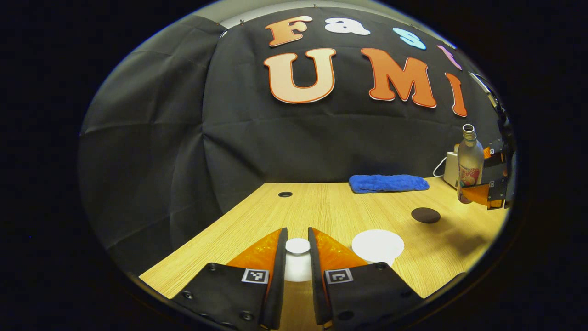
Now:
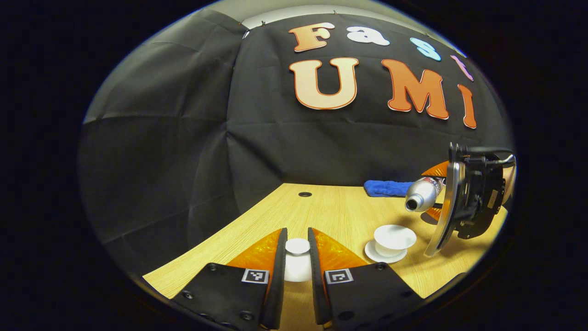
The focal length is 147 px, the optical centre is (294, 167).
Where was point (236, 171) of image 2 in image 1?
[216, 173]
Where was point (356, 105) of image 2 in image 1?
[335, 97]
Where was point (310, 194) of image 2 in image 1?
[291, 193]
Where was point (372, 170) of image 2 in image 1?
[357, 164]
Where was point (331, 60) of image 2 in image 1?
[307, 52]
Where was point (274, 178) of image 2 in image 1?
[253, 178]
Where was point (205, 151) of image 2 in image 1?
[181, 156]
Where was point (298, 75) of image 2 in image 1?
[272, 70]
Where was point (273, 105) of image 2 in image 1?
[247, 102]
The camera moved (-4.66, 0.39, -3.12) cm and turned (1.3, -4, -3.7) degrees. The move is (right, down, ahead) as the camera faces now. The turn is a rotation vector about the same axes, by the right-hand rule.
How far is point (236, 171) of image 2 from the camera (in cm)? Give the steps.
Match in image 1: (216, 173)
Lens distortion: too large to triangulate
Depth by eye ≈ 70.4 cm
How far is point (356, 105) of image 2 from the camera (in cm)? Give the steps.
Match in image 1: (335, 97)
Lens distortion: too large to triangulate
Depth by eye ≈ 53.8 cm
